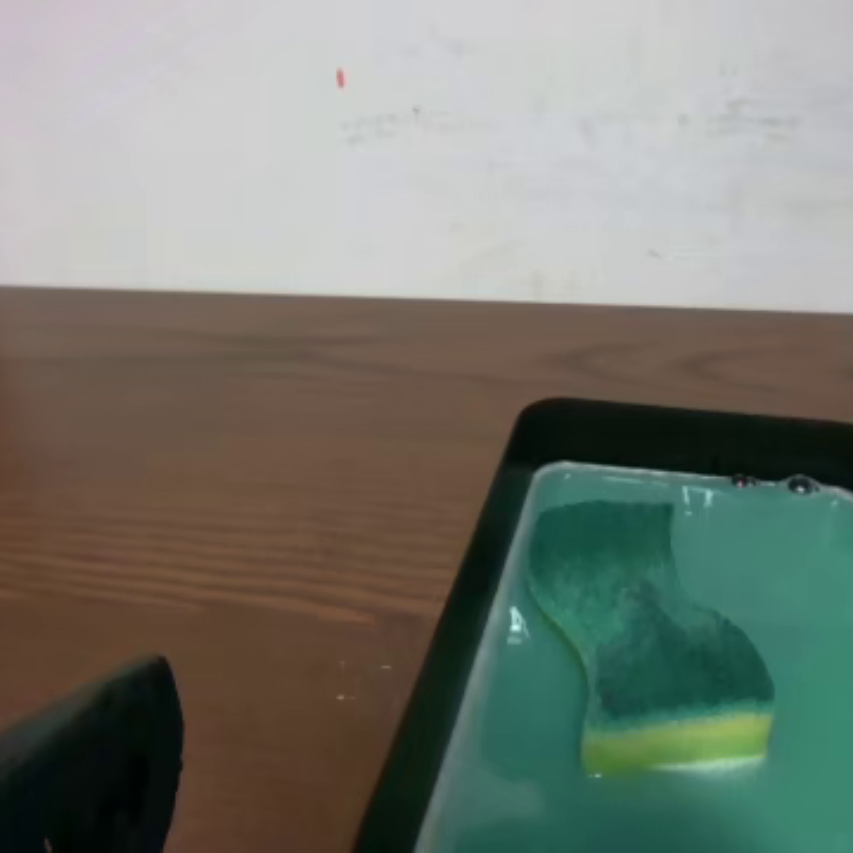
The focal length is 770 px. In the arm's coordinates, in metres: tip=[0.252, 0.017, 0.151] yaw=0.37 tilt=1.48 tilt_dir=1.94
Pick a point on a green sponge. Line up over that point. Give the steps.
Green sponge: pixel (681, 685)
Where the gripper would land: below the picture
Gap right in the picture ≈ 0.057 m
Gap up in the picture ≈ 0.134 m
Picture right, in the arm's axes = (cos(yaw), sin(yaw)) = (cos(0.37), sin(0.37)) = (0.932, 0.362)
Picture up, in the arm's axes = (-sin(yaw), cos(yaw)) = (-0.362, 0.932)
Move = gap right · picture right + gap up · picture up = 0.057 · (0.932, 0.362) + 0.134 · (-0.362, 0.932) = (0.005, 0.146) m
Target = tip + move = (0.252, 0.017) + (0.005, 0.146) = (0.257, 0.163) m
Distance to move = √(0.005² + 0.146²) = 0.146 m
Lined up before moving (within 0.02 m)? 0.146 ≥ 0.02, so no
